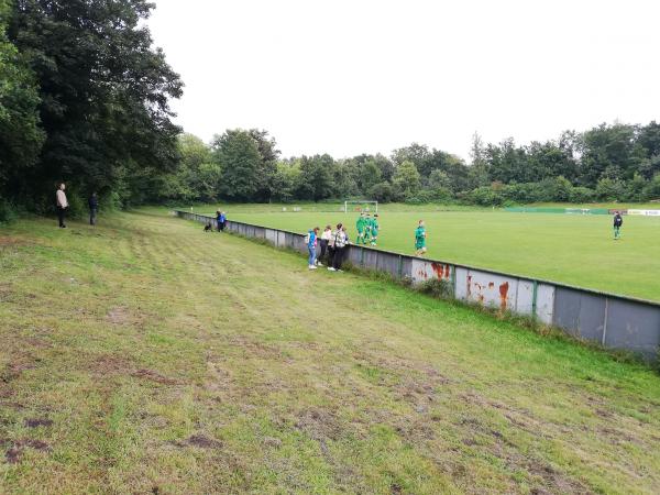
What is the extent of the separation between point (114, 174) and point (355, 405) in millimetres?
26011

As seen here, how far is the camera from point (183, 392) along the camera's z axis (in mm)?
5801

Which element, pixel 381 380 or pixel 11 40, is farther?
pixel 11 40

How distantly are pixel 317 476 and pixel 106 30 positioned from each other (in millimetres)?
25077

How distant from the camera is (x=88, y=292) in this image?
1024 centimetres

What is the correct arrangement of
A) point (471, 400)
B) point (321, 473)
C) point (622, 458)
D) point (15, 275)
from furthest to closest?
point (15, 275) > point (471, 400) > point (622, 458) > point (321, 473)

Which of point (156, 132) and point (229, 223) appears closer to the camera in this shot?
point (156, 132)

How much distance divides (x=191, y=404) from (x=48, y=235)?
14638mm

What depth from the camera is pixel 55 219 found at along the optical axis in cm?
2402

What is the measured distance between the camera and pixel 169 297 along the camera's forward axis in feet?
36.3

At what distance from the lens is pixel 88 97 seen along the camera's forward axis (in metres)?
24.7

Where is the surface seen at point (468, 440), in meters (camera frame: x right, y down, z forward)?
(1.53, 2.14, 5.34)

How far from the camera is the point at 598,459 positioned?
17.1 ft

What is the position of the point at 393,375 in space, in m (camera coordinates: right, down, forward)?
(0.95, 1.93, 7.24)

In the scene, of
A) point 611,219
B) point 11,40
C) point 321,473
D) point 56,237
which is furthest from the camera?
point 611,219

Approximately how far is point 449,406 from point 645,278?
12327 millimetres

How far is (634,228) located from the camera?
38656mm

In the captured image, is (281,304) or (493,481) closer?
(493,481)

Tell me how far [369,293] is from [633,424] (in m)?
8.15

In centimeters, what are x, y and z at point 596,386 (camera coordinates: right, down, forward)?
(420, 219, 757)

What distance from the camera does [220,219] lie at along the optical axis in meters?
34.9

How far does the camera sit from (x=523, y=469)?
4836 mm

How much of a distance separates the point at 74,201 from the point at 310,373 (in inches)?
1009
